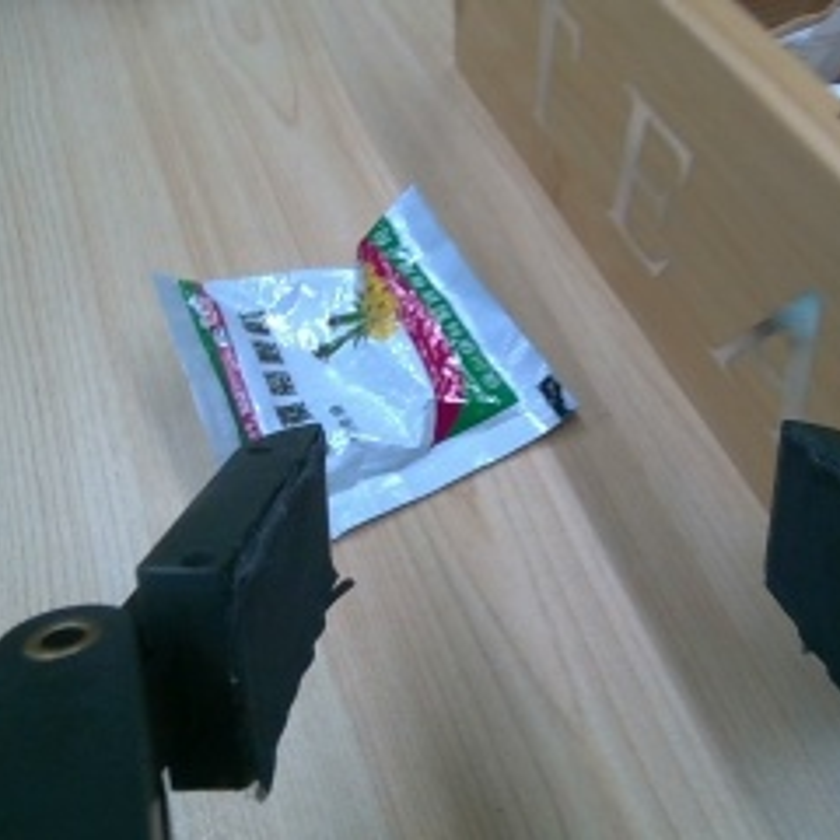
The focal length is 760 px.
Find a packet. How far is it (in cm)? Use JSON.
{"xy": [376, 348], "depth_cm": 18.2}
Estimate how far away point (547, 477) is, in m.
0.170
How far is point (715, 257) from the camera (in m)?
0.153
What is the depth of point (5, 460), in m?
0.171
